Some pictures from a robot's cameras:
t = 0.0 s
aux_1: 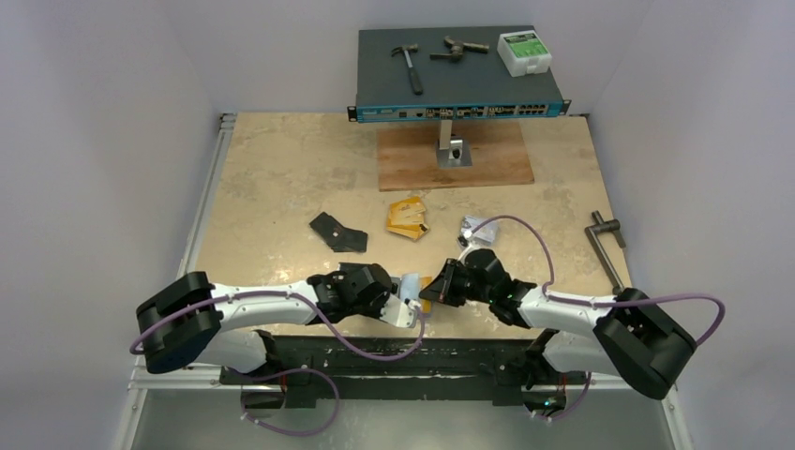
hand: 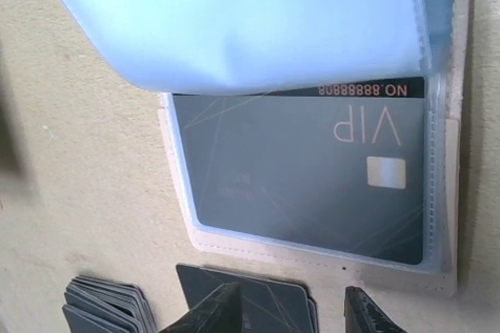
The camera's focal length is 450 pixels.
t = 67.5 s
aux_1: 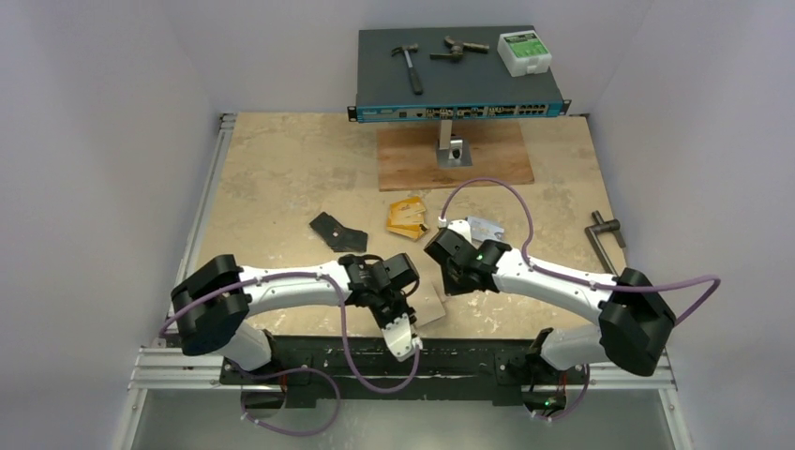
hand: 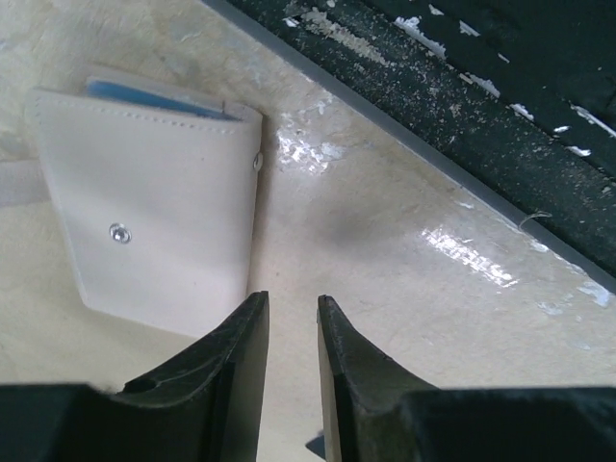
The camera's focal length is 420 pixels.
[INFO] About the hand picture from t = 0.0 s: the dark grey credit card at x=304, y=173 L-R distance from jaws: 0.2 in right
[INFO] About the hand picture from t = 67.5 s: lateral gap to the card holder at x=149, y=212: 2.1 in left
